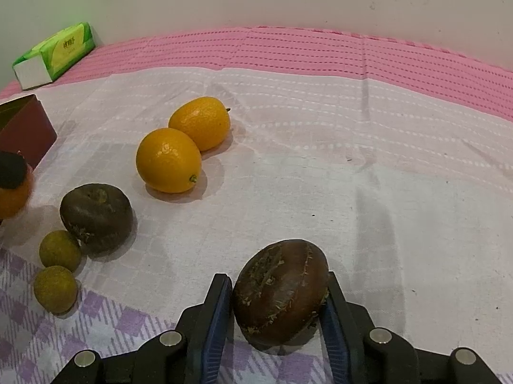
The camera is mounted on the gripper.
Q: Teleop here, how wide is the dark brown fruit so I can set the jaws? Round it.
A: about 4 centimetres
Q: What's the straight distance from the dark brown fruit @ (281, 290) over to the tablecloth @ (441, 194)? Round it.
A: about 12 centimetres
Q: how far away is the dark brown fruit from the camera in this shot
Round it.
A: about 9 centimetres
